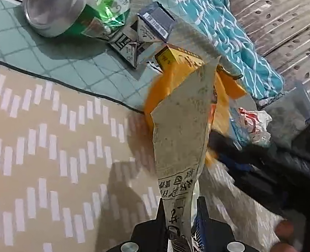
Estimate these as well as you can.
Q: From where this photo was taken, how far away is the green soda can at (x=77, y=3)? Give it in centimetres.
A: Around 14.2 cm.
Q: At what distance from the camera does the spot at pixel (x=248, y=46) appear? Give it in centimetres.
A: Close to 99.8 cm.
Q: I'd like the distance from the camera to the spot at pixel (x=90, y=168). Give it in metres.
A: The depth is 0.138 m.
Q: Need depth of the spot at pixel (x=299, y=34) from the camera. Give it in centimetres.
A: Maybe 123.6 cm.
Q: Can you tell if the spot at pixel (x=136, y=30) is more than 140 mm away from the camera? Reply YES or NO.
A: YES.
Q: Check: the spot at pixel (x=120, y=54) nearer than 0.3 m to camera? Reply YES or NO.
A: YES.
